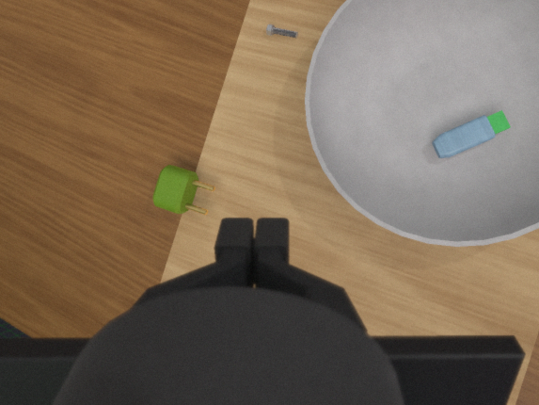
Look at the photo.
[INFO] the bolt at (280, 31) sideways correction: 6 millimetres to the right
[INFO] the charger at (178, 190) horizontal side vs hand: left
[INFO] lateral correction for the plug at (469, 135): 133 millimetres to the right
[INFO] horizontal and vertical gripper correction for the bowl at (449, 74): 127 millimetres to the right, 16 millimetres up
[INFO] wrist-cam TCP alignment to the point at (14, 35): 244 millimetres to the left, 29 millimetres up
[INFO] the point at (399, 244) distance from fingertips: 187 millimetres
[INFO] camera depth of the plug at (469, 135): 276 millimetres
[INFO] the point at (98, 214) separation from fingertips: 268 millimetres
